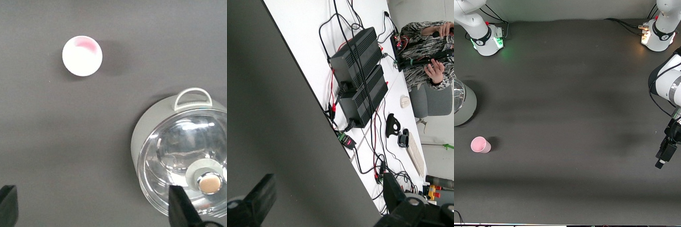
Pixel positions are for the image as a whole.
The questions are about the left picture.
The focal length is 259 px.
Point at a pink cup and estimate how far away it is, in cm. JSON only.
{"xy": [82, 55], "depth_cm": 56.7}
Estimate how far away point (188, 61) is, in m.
0.57
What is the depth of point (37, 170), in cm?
63.8
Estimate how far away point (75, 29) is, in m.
0.56
